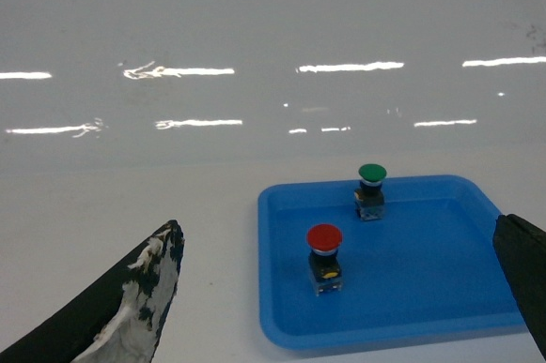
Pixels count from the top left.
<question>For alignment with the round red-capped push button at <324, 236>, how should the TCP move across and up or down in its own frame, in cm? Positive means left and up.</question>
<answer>[-1.1, -21.5]</answer>
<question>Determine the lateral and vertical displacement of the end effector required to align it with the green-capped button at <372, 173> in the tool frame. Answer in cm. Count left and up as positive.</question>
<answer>[-8.2, -22.1]</answer>
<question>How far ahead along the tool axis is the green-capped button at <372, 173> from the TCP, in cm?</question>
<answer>34.9</answer>
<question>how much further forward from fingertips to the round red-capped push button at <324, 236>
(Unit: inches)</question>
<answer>8.7</answer>
